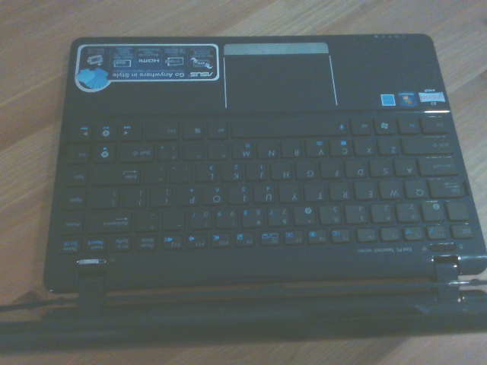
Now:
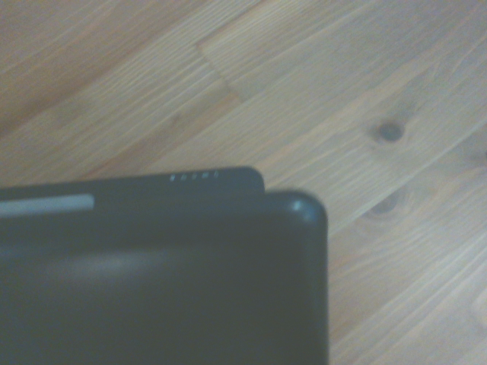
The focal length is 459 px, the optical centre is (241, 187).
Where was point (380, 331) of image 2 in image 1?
out of view
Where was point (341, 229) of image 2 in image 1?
[473, 77]
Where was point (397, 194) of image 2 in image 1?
out of view
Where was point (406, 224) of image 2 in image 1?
out of view
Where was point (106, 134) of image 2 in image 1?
[318, 17]
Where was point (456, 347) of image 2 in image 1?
out of view
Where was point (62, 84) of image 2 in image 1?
out of view
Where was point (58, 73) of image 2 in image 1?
out of view
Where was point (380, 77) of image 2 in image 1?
out of view
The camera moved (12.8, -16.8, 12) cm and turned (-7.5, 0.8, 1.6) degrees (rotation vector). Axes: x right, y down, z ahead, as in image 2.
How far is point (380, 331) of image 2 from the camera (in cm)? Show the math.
Same point in image 1: out of view, so can't triangulate
Estimated depth ≈ 24.1 cm
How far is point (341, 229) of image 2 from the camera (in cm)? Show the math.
Same point in image 1: (473, 77)
Lens distortion: small
Without the rotation = (473, 77) rotated by (7.5, -0.8, -1.6) degrees = (470, 5)
Disparity in y = 5 - 229 = -224 px
Pixels from centre = 5 - 187 = -182 px
Depth = (focal length × move down - pixels from centre × move ahead) / disparity = (459 × (-16.8) - (-182) × 12) / (-224) = (-7711.2 - (-2184)) / (-224) = -5527.2 / (-224) = 24.7 cm
